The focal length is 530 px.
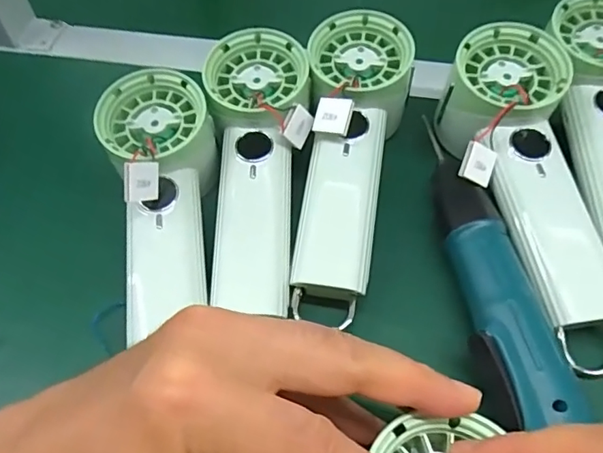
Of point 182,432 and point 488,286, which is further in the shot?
point 488,286

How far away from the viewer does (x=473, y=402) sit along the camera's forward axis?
19.8cm

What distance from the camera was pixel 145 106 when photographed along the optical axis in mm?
304

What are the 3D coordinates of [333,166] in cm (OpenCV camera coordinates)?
(1.8, -3.4, 30.1)

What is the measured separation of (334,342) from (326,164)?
143mm

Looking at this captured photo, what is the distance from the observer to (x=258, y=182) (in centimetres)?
29.4

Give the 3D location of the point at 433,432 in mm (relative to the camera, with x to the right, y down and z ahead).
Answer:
(51, 79, 205)

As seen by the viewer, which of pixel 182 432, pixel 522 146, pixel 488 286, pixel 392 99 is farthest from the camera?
pixel 392 99

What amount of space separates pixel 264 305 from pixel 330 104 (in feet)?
0.393

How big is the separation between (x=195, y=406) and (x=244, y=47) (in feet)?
0.790

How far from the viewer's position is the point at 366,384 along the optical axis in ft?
0.596

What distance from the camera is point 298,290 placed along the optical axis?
0.918 ft

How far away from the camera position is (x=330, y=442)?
0.164m

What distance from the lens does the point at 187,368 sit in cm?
14.9

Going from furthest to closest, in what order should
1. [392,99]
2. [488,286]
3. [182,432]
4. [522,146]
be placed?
[392,99] → [522,146] → [488,286] → [182,432]

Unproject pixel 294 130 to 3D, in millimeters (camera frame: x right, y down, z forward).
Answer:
(-4, -54, 300)

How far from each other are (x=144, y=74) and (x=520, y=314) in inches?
9.41

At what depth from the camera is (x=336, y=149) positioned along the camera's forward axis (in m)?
0.305

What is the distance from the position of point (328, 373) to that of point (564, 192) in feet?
0.611

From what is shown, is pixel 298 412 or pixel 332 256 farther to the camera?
pixel 332 256

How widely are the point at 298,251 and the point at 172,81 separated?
0.125 metres

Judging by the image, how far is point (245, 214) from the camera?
11.29 inches

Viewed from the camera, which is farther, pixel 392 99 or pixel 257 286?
pixel 392 99
